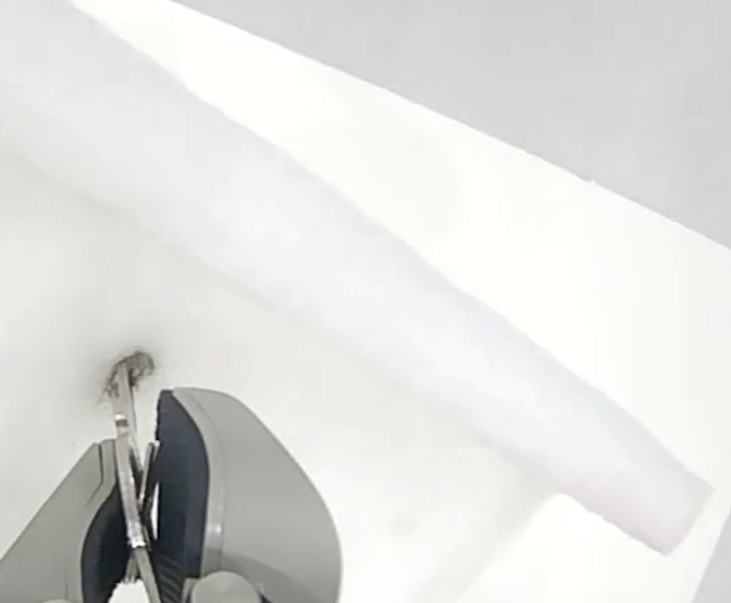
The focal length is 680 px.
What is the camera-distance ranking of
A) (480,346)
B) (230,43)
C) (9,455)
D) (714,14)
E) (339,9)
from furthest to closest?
(714,14) > (339,9) > (480,346) > (230,43) > (9,455)

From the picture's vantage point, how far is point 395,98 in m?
0.226

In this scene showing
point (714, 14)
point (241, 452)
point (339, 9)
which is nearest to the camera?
point (241, 452)

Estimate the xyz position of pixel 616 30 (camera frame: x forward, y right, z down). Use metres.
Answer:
(1.244, 0.366, -0.404)

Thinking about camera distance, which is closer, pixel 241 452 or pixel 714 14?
pixel 241 452

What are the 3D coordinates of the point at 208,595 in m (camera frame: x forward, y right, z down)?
(0.074, -0.018, 0.034)

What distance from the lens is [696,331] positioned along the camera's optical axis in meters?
0.334

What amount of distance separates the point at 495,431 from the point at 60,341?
168 millimetres

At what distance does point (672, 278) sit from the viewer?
1.043ft

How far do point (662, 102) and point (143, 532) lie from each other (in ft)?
4.510

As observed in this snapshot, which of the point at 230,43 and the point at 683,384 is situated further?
the point at 683,384

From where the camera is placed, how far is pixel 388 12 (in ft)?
3.202

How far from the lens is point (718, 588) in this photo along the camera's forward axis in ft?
5.771

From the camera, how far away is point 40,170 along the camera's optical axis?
15.8cm

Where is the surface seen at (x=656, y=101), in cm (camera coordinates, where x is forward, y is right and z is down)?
(132.4, 45.4, -31.5)

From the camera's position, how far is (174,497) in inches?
4.01

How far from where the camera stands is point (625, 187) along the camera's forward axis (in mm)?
1301

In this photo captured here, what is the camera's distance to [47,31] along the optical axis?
0.159 meters

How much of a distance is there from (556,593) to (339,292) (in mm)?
188

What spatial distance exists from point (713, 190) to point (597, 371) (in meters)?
1.286

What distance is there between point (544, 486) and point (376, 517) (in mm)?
84

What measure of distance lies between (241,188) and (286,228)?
0.71 inches

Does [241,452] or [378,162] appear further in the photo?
[378,162]
